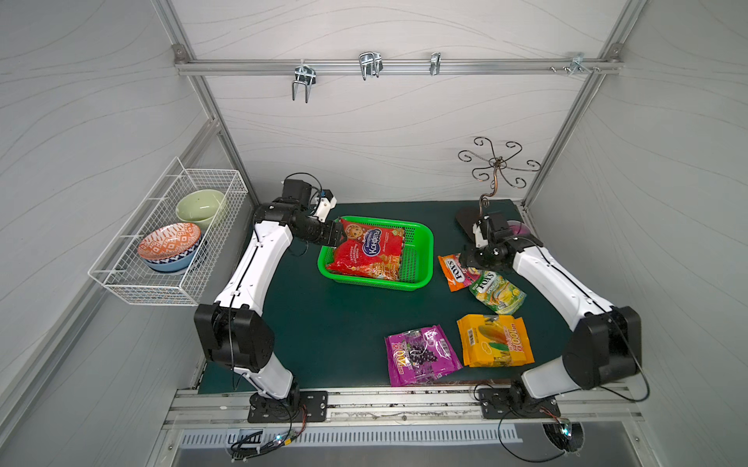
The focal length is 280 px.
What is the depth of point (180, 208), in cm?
70.6
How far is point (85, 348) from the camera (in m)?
0.552
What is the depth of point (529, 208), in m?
1.280
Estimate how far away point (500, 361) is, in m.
0.781
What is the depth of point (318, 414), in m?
0.738
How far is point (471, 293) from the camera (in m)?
0.948
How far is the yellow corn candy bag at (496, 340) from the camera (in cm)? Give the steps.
Endpoints: (491, 315), (500, 366)
Real size: about 14.3 cm
Apparent size = sqrt((500 - 491)^2 + (366 - 315)^2) = 52 px
Depth = focal length * real size / apparent size = 280 * 14.3 / 52 = 77.0 cm
